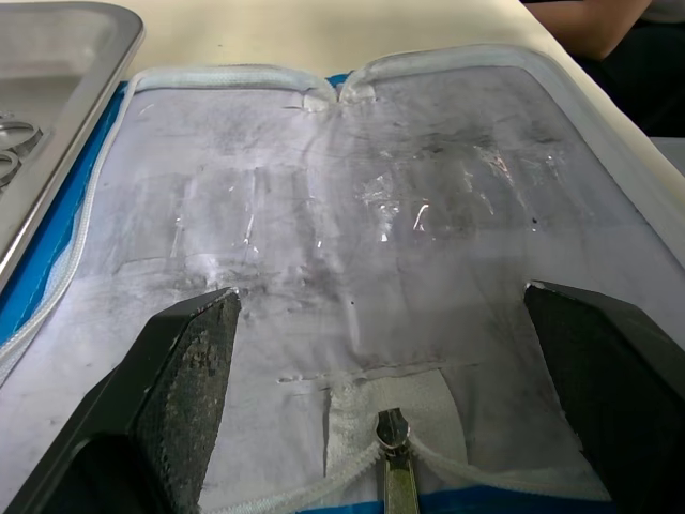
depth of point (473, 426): 9.1 centimetres
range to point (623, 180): 13.2 centimetres
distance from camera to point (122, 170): 15.4 centimetres
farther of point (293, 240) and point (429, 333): Point (293, 240)
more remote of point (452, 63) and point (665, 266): Point (452, 63)
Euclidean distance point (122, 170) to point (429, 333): 12.4 centimetres
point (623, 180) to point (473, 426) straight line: 9.4 centimetres
